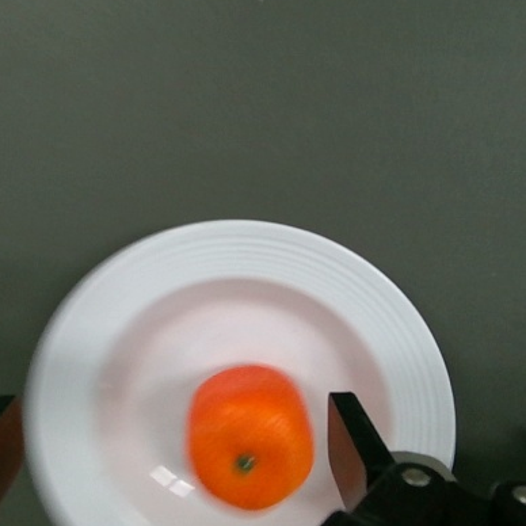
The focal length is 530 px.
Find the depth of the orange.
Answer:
0.253m.
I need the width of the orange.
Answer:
0.063m.
